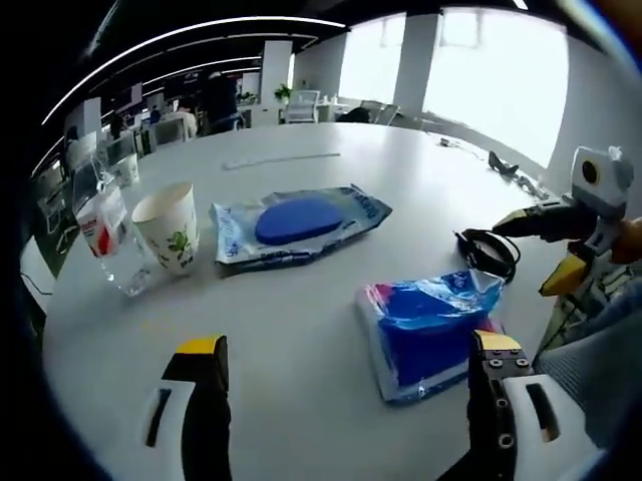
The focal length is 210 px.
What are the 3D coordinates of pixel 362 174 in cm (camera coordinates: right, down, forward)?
(4.4, -15.0, 42.3)

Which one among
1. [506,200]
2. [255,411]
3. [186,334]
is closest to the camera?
[255,411]

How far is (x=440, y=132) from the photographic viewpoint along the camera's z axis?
2.011m

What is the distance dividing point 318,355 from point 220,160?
20.77 inches

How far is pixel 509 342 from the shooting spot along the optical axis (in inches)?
2.91

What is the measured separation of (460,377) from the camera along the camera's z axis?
13.1 cm

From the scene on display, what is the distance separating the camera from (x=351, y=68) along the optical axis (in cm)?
302.0

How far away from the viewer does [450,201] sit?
38.3 cm

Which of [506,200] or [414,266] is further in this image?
[506,200]

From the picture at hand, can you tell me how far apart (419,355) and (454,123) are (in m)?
2.620

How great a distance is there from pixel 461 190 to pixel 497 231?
0.305m

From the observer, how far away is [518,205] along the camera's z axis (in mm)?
468

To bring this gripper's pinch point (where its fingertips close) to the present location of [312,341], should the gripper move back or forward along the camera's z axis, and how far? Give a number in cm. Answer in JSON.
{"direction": "forward", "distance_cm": 3.0}

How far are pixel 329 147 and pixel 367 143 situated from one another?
0.562ft

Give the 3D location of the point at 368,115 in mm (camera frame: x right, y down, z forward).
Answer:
(333, -1623, 2251)

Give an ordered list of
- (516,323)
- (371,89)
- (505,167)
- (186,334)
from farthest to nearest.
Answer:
(371,89) > (505,167) > (516,323) > (186,334)

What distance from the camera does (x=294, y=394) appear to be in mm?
119

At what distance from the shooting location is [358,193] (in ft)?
0.988

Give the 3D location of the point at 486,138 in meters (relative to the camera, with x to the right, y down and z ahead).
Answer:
(1.530, -1.148, 1.648)

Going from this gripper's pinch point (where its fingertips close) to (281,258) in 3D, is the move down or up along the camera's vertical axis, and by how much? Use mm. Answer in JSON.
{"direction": "up", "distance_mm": 39}

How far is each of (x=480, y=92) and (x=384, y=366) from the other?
2.737m

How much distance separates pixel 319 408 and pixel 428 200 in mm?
367

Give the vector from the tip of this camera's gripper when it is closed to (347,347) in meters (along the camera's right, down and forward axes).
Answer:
(0.007, 0.028, 0.029)

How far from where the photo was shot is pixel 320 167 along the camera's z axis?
1.420 ft

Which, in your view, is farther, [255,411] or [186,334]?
[186,334]

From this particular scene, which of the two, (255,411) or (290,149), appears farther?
(290,149)

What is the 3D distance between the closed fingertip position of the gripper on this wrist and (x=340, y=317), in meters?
0.051
